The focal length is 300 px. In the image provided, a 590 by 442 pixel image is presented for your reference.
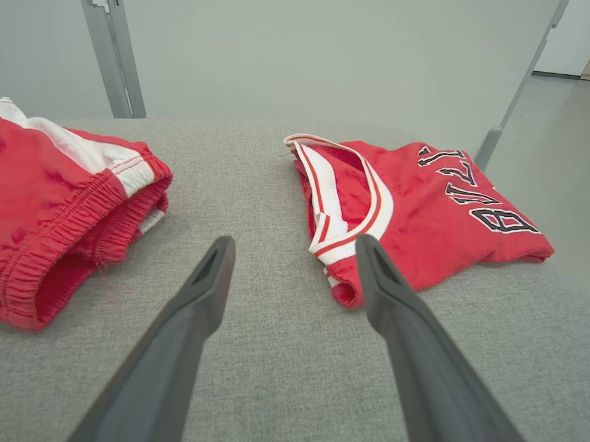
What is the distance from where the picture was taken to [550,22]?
70.8cm

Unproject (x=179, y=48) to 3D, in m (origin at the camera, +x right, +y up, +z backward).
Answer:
(-0.244, 0.367, -0.626)

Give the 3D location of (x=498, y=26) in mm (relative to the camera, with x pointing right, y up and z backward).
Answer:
(476, 454, -702)

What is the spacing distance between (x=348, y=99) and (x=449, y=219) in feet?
1.950

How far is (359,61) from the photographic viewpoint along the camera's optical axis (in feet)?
2.306

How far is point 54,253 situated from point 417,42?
0.806 metres

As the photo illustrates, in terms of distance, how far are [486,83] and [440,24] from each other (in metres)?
0.214

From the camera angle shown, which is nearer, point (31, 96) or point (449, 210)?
point (449, 210)

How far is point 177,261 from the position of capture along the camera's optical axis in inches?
8.03

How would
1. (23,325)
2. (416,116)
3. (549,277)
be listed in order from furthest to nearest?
(416,116) → (549,277) → (23,325)

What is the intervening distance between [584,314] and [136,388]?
0.289 meters

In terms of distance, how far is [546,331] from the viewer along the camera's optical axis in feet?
0.665

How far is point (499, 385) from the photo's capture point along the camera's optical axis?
17.2cm

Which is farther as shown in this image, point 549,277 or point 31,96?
point 31,96

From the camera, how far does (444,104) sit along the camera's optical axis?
2.628 ft

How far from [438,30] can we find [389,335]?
82.4cm

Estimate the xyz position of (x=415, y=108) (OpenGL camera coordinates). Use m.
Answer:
(0.312, 0.293, -0.796)

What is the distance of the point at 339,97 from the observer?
747mm

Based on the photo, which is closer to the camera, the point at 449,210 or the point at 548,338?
the point at 548,338

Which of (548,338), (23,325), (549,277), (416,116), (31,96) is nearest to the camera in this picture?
(23,325)

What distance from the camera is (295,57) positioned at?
0.675m

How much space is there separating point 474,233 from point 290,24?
1.974 ft

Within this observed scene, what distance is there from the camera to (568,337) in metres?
0.201
